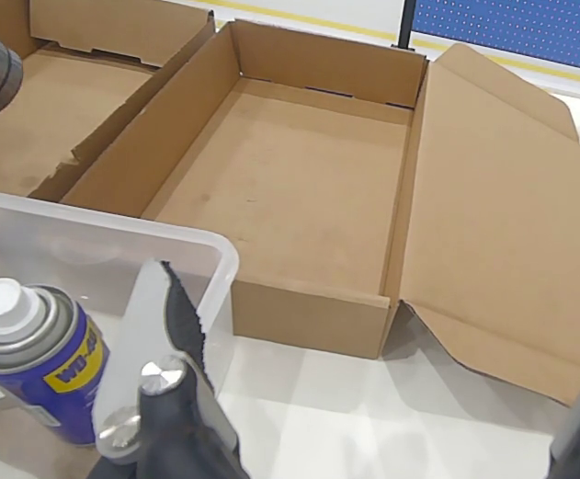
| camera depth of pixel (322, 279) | 34 centimetres |
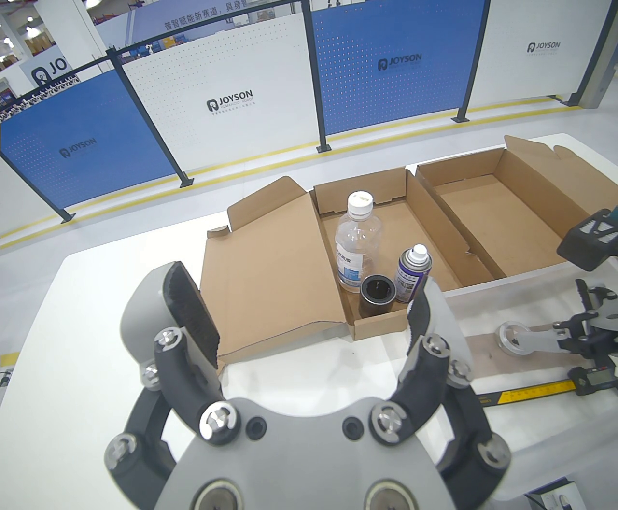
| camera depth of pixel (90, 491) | 29 centimetres |
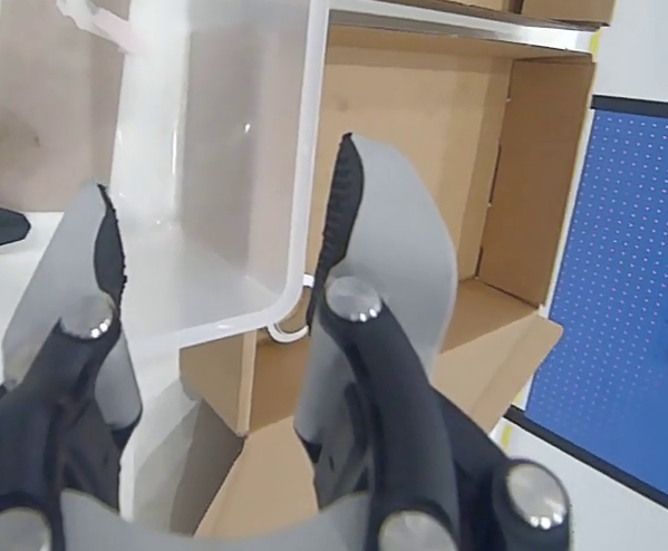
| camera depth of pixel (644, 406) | 241 centimetres |
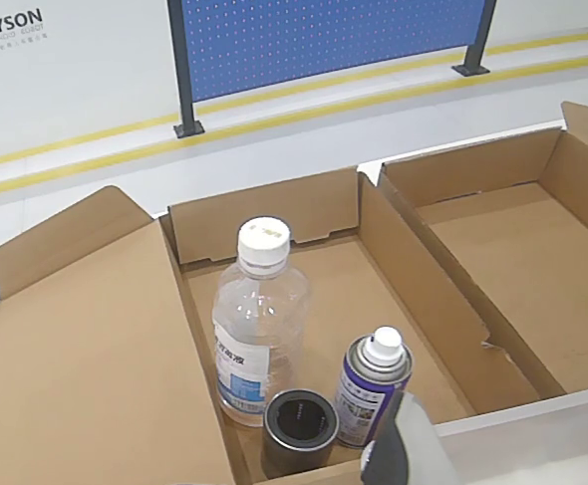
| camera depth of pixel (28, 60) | 208 centimetres |
